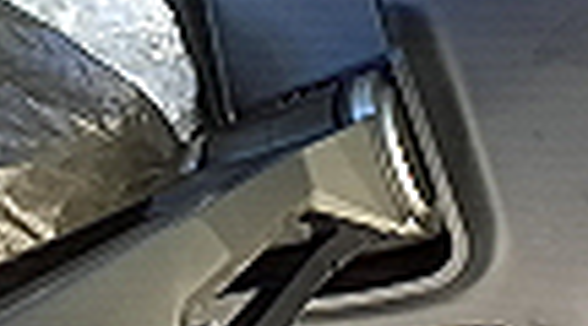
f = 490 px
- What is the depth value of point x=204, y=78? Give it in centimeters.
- Roughly 51.3 cm from the viewpoint.
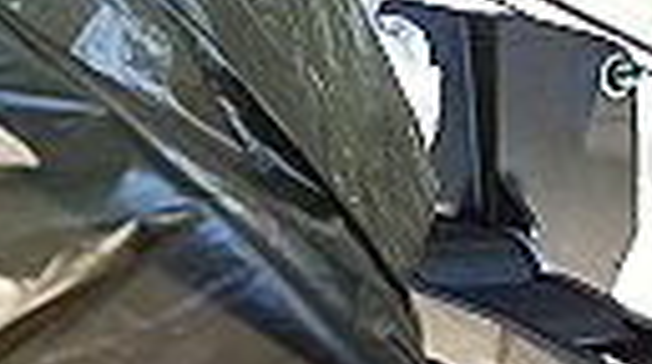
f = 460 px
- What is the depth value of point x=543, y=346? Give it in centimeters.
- Roughly 28.9 cm from the viewpoint.
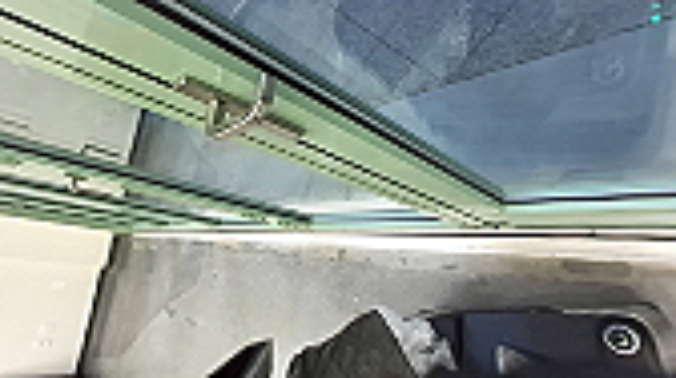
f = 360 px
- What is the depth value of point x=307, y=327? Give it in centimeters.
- Roughly 172.5 cm from the viewpoint.
